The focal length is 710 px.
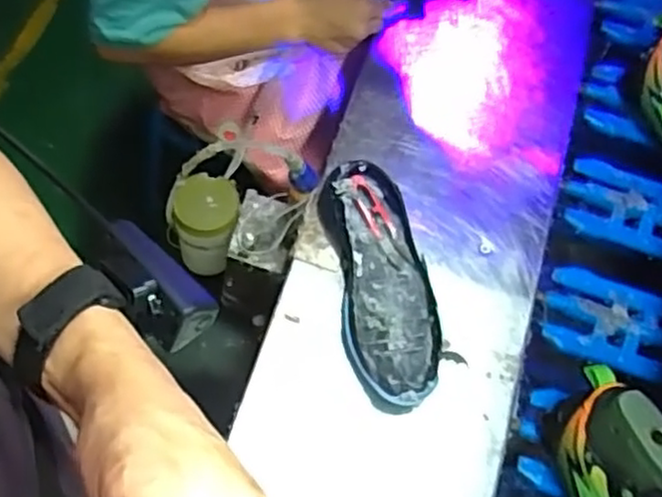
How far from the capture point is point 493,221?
0.788 meters

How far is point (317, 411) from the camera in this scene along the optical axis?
701 mm

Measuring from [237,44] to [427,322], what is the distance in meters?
0.369

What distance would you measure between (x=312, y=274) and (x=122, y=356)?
1.409ft

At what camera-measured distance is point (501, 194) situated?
80.0 centimetres

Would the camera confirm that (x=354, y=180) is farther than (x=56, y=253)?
Yes

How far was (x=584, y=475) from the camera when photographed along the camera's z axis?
67.1 cm

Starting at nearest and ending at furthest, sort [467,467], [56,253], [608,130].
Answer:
[56,253] < [467,467] < [608,130]

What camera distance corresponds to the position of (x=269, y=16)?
30.51 inches

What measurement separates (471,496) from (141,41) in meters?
0.576

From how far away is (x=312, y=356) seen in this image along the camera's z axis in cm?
70.7

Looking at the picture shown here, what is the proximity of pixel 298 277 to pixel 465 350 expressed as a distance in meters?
0.173

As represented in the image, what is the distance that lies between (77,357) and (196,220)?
0.467m

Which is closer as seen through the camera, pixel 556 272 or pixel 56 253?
pixel 56 253

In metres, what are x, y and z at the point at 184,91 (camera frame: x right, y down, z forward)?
(-0.204, -0.217, 0.947)

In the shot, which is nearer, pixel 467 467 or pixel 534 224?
pixel 467 467

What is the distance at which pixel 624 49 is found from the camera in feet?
3.184

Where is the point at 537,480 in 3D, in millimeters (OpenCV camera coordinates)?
(188, 218, 726)

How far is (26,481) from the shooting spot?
33.2 centimetres

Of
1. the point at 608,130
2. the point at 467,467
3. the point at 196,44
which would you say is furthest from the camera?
the point at 608,130

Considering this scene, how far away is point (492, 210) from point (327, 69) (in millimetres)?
328

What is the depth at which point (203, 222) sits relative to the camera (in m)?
0.761

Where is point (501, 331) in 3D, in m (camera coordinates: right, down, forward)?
(0.158, 0.079, 0.733)
